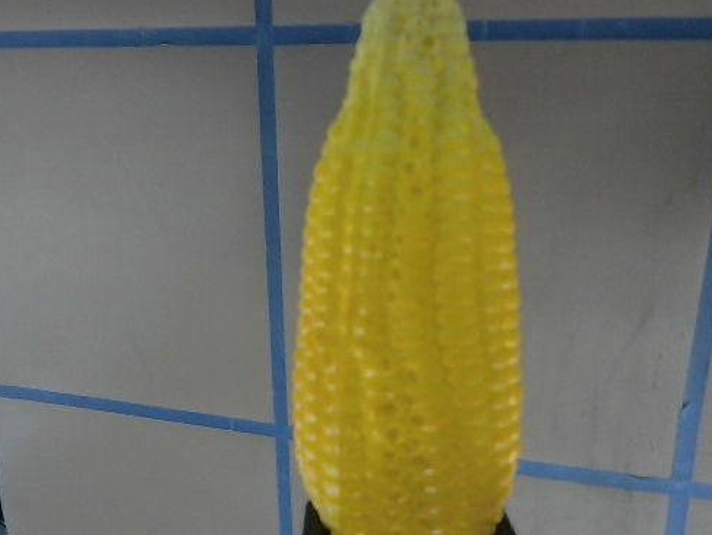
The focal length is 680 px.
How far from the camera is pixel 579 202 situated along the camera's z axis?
1.146ft

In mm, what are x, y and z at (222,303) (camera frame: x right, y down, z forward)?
(-83, 22, 421)

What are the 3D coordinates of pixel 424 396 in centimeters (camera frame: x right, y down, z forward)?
(1.3, 2.5, 12.7)

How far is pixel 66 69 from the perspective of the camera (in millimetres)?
405

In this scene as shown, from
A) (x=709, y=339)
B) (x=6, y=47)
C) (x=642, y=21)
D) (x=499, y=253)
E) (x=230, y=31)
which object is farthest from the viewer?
(x=6, y=47)

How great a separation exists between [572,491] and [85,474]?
34.1cm

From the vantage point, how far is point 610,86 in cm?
33.2

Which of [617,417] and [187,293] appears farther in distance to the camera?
[187,293]

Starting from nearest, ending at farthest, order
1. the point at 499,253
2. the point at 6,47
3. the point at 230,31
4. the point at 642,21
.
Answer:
the point at 499,253 < the point at 642,21 < the point at 230,31 < the point at 6,47

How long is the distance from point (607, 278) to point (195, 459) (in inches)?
11.53

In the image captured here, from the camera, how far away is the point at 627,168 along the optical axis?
339 millimetres

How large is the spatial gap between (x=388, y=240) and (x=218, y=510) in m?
0.395

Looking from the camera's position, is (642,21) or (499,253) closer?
(499,253)

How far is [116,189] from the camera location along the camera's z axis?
0.419m

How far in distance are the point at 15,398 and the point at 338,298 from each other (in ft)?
1.447

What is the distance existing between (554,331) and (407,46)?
269 millimetres

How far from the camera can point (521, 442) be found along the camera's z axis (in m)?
0.394

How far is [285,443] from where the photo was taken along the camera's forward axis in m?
0.437

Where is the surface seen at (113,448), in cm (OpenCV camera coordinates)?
(-17.3, 12.9, 47.6)

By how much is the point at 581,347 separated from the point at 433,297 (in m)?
0.267

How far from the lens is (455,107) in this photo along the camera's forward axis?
0.132 meters

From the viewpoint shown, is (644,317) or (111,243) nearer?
(644,317)

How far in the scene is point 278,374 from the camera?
1.390ft
